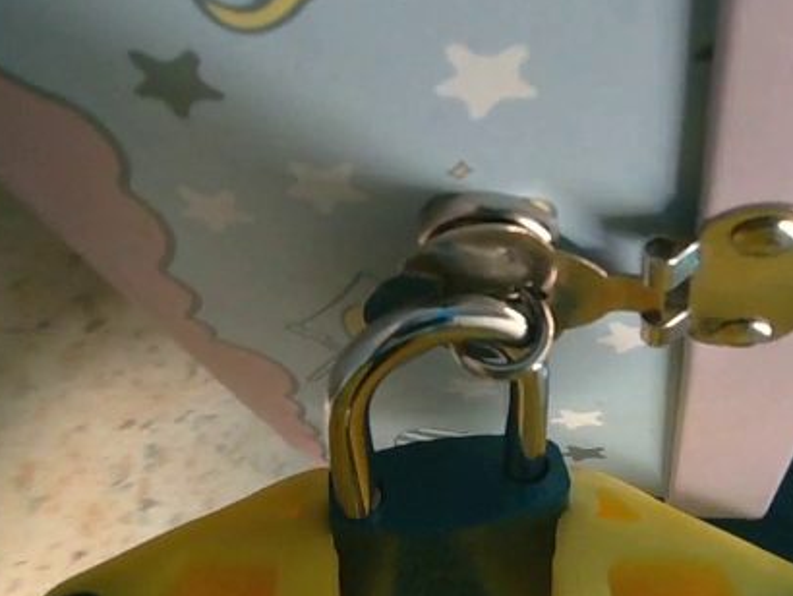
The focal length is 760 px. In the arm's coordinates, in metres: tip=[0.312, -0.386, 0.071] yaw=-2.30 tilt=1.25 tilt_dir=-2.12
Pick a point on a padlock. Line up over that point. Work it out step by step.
Padlock: at (447, 550)
Where the gripper would land: (77, 431)
Gap right in the image ~ -0.019 m (as if seen from straight overhead; perspective puts the point's pixel right of the landing spot)
Gap up in the image ~ 0.010 m (as if seen from straight overhead; perspective puts the point's pixel below the landing spot)
Image right, in the arm's axes = (cos(yaw), sin(yaw)) = (cos(-2.30), sin(-2.30)) = (-0.666, -0.746)
Image up, in the arm's axes = (-sin(yaw), cos(yaw)) = (0.746, -0.666)
Move = gap right * image right + gap up * image up = -0.019 * (-0.666, -0.746) + 0.010 * (0.746, -0.666) = (0.020, 0.008) m
New position = tip + move = (0.312, -0.386) + (0.020, 0.008) = (0.332, -0.378) m
Length of the move = sqrt(0.020**2 + 0.008**2) = 0.022 m
Lined up to begin with (within 0.02 m)? 0.022 >= 0.02, so no
